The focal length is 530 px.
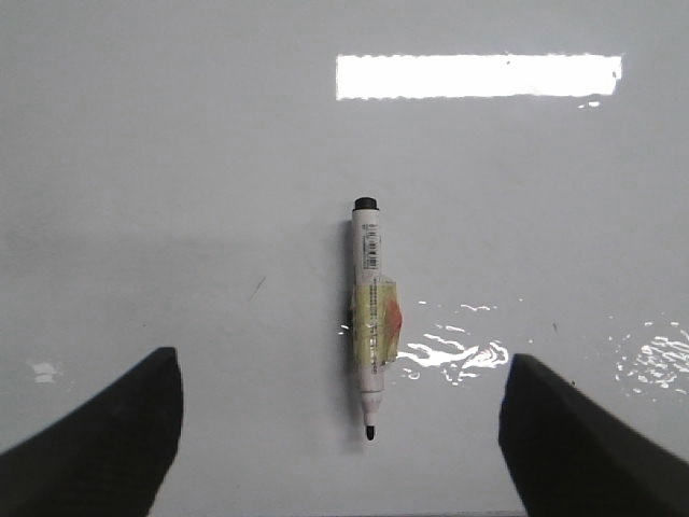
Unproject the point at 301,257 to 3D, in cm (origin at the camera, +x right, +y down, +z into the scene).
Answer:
(-2.6, 1.2, 31.6)

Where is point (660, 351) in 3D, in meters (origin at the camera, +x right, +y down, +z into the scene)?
(0.193, 0.070, 0.328)

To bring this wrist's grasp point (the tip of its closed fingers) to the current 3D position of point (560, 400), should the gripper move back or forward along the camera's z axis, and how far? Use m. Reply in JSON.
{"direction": "back", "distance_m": 0.024}

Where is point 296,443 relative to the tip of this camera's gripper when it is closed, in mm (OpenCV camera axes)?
(-27, 84, 185)

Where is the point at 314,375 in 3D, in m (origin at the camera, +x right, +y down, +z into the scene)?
(-0.018, 0.080, 0.307)

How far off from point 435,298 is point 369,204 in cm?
7.4

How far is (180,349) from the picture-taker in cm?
30.4

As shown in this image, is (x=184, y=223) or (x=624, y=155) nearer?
(x=184, y=223)

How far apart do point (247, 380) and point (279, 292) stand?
2.09 inches

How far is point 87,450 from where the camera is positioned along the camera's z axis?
74mm

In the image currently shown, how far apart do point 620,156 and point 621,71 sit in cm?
5.7

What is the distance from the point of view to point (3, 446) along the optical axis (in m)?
0.291

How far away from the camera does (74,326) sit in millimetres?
301

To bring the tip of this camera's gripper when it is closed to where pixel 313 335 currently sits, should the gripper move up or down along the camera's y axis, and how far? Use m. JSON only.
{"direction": "down", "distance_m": 0.025}

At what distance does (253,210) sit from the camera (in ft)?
1.041

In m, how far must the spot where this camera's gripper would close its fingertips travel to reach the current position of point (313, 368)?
0.197

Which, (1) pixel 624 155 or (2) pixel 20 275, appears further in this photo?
(1) pixel 624 155

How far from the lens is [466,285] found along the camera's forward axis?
12.64 inches

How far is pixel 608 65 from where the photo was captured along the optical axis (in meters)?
0.347

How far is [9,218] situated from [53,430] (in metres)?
0.276

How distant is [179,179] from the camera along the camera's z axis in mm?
317

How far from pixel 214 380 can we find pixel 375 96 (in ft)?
0.641

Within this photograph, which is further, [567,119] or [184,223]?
[567,119]

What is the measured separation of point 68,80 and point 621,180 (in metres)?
0.345

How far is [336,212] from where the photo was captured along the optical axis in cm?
32.1
